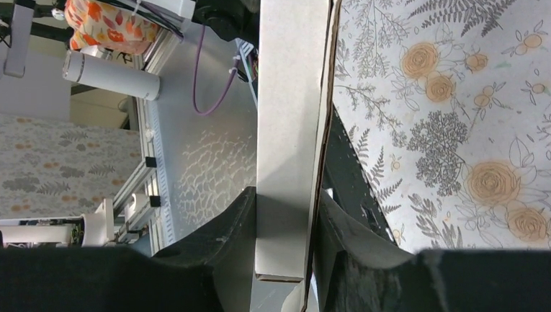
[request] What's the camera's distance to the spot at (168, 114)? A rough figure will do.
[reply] 78 centimeters
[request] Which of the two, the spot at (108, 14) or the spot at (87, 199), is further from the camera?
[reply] The spot at (87, 199)
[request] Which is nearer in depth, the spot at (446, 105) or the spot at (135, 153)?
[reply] The spot at (446, 105)
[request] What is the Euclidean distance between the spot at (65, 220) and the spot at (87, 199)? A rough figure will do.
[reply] 123 centimeters
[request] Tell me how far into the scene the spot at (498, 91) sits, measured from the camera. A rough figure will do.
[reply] 27 centimeters
